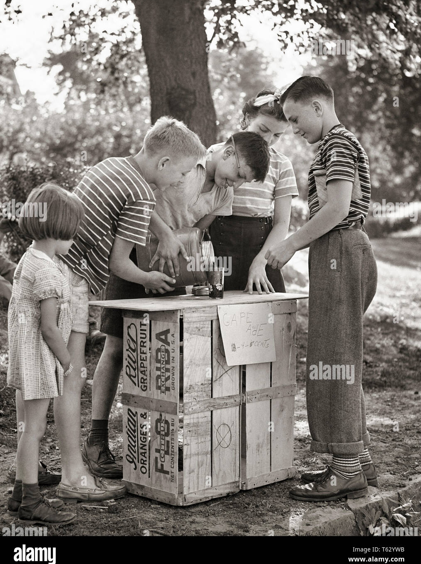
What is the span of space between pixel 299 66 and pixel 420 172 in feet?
18.3

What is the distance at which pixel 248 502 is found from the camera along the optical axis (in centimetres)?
349

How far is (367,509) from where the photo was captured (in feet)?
11.4

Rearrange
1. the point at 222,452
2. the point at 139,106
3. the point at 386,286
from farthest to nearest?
1. the point at 139,106
2. the point at 386,286
3. the point at 222,452

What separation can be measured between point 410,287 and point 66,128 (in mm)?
9350

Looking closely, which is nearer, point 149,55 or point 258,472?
point 258,472

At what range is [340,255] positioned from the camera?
3.56 metres

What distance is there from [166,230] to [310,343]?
0.98m

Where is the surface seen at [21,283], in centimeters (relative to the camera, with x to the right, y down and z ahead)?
(-86, 1, 311)

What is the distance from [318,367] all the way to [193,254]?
0.89 metres

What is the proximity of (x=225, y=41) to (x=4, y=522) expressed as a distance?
286 inches

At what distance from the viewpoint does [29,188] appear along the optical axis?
27.6 feet

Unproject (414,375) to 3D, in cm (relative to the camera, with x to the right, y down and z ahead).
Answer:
(213, 98, 715)

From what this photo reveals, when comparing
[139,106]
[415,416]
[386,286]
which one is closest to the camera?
[415,416]

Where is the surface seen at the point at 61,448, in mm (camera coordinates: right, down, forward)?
(-746, 832, 3414)

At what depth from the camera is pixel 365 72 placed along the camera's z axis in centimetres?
1676

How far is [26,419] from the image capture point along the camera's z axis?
10.2 ft

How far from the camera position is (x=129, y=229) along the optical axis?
3404 mm

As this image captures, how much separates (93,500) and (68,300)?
3.33 feet

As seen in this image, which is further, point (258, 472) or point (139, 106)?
point (139, 106)

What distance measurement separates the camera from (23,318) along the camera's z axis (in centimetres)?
309

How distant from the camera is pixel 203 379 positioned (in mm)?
3418

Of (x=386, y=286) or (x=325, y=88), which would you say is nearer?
(x=325, y=88)
